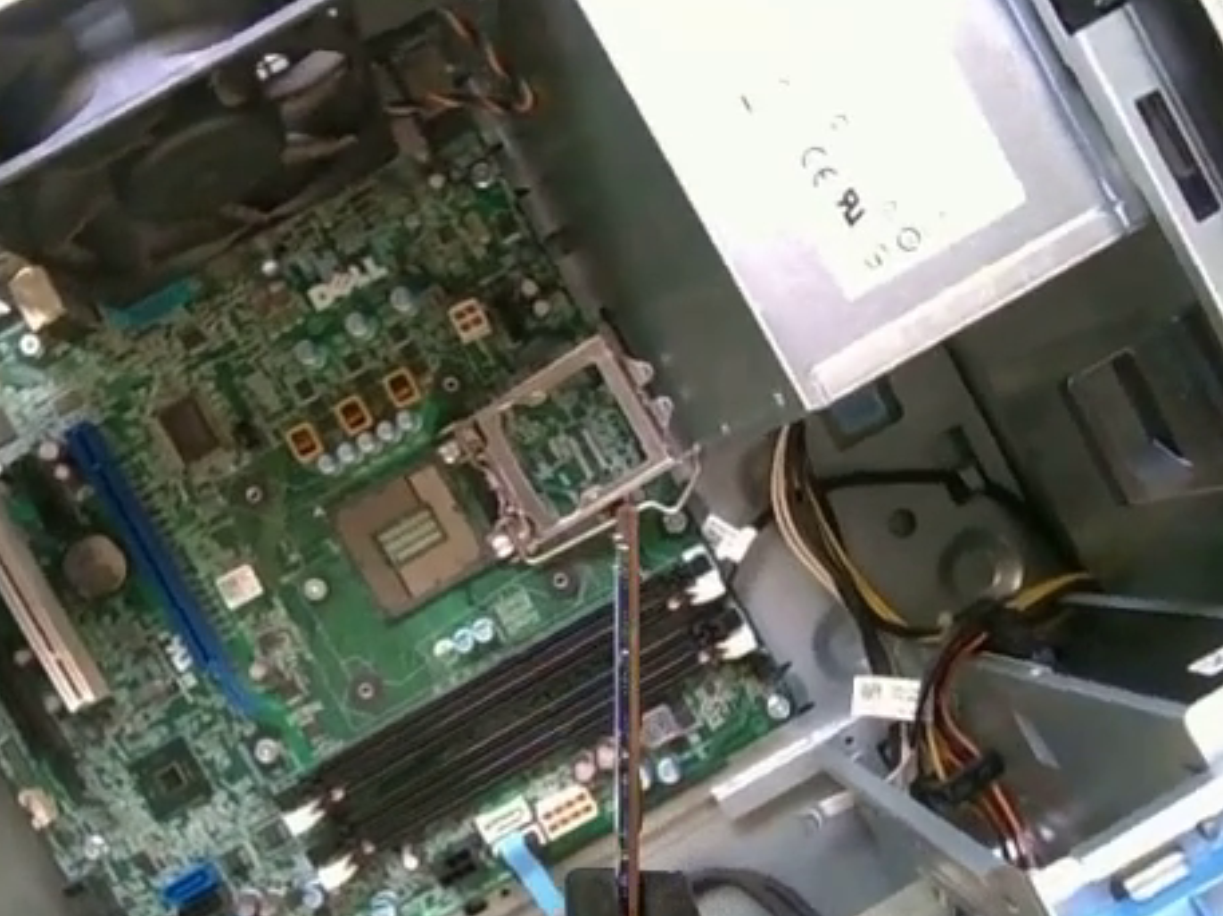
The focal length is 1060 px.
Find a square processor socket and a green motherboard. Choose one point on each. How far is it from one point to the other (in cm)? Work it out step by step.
Square processor socket: at (408, 537), depth ≈ 35.2 cm
Green motherboard: at (325, 692), depth ≈ 35.4 cm
Gap in the image plane ≈ 5.9 cm
Depth gap = 35.4 − 35.2 = 0.2 cm
Straight-line distance = √(gap in the image plane² + depth gap²) = √(5.9² + 0.2²) = 5.9 cm
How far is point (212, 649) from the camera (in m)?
0.343
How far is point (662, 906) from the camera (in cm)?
15.0
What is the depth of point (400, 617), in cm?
35.3
